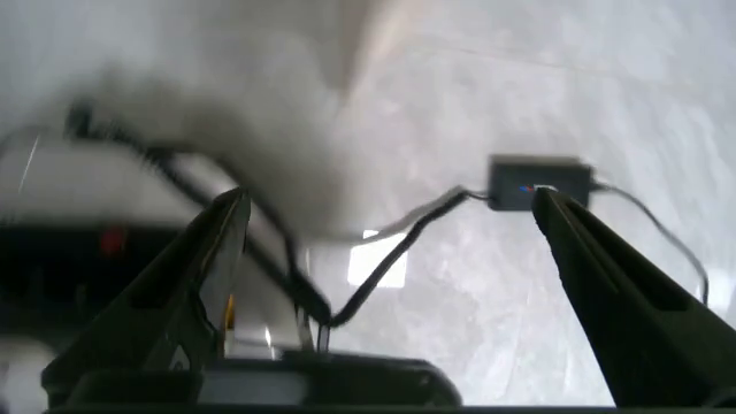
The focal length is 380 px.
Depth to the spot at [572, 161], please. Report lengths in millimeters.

about 756 mm

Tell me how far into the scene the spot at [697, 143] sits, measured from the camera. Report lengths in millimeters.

about 779 mm

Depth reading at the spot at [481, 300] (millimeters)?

about 793 mm

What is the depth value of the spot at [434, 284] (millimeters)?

about 778 mm

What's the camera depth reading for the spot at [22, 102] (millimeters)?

about 660 mm

